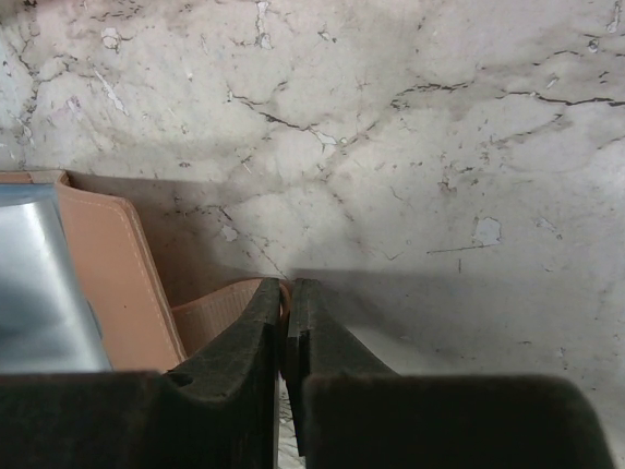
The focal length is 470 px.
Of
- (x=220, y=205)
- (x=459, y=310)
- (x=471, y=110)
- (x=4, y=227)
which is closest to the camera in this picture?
(x=471, y=110)

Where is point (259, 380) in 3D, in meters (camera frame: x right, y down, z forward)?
(-0.008, 0.022, 0.072)

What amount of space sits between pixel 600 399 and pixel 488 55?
92 millimetres

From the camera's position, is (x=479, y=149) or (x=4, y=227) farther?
(x=4, y=227)

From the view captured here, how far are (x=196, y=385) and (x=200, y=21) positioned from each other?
0.106 metres

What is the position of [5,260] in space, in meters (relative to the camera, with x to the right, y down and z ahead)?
(-0.124, 0.010, 0.190)

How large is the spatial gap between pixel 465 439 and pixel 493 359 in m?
0.110

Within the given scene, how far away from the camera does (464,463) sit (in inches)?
1.19

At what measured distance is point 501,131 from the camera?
4.26 inches

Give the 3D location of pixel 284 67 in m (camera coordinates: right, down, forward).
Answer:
(-0.008, -0.045, 0.127)

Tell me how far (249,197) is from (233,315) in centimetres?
4.7

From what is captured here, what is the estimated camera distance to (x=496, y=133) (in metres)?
0.109

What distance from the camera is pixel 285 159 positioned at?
0.454ft

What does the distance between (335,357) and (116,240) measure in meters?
0.101

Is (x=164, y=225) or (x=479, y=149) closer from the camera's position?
(x=479, y=149)

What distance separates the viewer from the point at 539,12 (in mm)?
96

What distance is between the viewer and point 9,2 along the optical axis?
0.167 m

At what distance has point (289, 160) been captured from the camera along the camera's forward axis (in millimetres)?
138

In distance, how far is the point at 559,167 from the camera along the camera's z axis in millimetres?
105

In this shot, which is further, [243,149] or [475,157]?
[243,149]

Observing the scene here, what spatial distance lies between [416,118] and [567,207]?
41 millimetres

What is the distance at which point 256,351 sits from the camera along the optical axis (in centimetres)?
8.8

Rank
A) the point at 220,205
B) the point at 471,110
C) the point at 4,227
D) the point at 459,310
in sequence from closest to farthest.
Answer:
1. the point at 471,110
2. the point at 459,310
3. the point at 220,205
4. the point at 4,227
